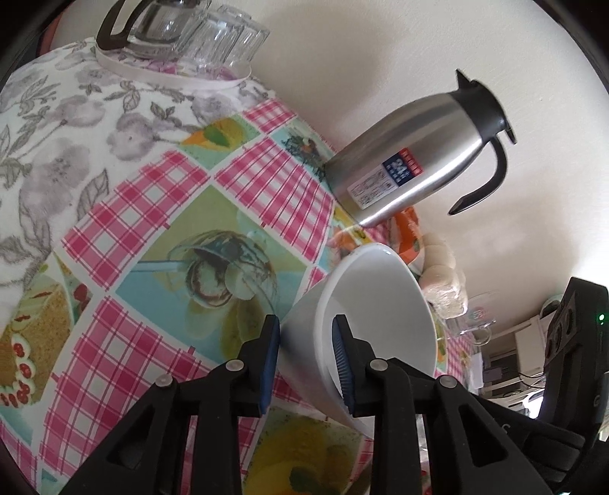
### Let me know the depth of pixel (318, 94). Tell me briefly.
I'd estimate 34.1 centimetres.

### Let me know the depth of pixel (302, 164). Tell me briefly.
I'd estimate 28.5 centimetres.

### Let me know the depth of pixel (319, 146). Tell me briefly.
I'd estimate 34.5 centimetres.

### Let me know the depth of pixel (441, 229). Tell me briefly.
I'd estimate 47.0 centimetres.

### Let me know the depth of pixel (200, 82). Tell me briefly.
I'd estimate 20.1 centimetres.

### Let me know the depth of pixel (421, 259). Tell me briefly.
I'd estimate 36.7 centimetres.

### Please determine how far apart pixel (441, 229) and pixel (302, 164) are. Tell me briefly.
About 37.4 centimetres apart.

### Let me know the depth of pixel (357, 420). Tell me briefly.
Somewhere near 8.5 centimetres.

